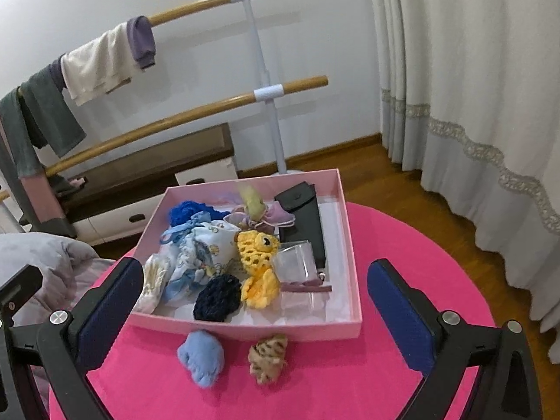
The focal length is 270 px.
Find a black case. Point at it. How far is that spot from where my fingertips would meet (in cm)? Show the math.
Where the fingertips would meet: at (255, 259), depth ≈ 12.9 cm
Black case: at (298, 201), depth ≈ 37.4 cm
Forward = object depth − fingertip depth = 37.4 − 12.9 = 24.5 cm
Right of the fingertips ≈ 6.3 cm
Down from the fingertips ≈ -1.5 cm
Straight-line distance = √(forward² + right² + down²) = √(24.5² + 6.3² + (-1.5)²) = 25.3 cm
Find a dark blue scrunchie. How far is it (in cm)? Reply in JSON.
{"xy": [219, 299], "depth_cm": 28.1}
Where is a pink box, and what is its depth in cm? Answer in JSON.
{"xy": [317, 317], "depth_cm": 25.9}
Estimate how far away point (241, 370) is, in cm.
23.0
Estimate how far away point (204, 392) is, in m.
0.21
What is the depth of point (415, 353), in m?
0.06
